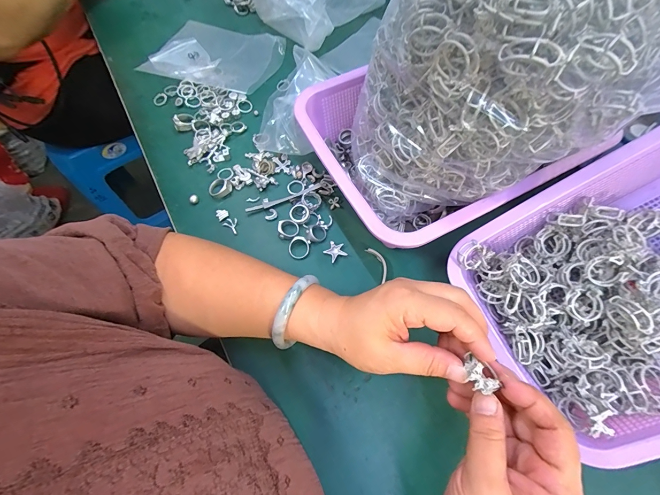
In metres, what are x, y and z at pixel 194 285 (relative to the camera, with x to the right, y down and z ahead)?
(-0.116, 0.032, 0.263)

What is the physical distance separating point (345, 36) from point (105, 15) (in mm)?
404

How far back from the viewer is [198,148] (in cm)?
40.0

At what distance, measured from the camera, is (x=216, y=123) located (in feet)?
1.403

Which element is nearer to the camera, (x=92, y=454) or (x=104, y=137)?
(x=92, y=454)

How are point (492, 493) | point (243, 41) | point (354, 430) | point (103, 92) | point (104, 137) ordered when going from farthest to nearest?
point (104, 137), point (103, 92), point (243, 41), point (354, 430), point (492, 493)

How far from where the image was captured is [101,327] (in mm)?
192

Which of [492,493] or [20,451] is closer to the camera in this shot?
[20,451]

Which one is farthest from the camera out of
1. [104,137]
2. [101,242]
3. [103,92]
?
[104,137]

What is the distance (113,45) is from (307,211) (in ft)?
1.450

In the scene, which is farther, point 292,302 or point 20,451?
point 292,302

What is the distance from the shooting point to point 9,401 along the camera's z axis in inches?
5.41

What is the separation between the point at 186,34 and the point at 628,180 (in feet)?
2.090

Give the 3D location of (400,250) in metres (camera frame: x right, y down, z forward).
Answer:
(0.079, 0.003, 0.346)

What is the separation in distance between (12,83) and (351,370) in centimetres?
76.5

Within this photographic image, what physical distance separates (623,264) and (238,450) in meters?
0.311

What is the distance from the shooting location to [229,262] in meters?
0.277

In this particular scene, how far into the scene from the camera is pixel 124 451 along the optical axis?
15.4 cm

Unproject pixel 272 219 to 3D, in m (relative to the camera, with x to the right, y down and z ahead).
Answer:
(-0.069, -0.034, 0.369)

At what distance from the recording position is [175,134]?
0.424 m

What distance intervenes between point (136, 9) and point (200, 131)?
0.354 meters

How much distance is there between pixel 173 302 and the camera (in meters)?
0.263

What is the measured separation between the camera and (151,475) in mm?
155
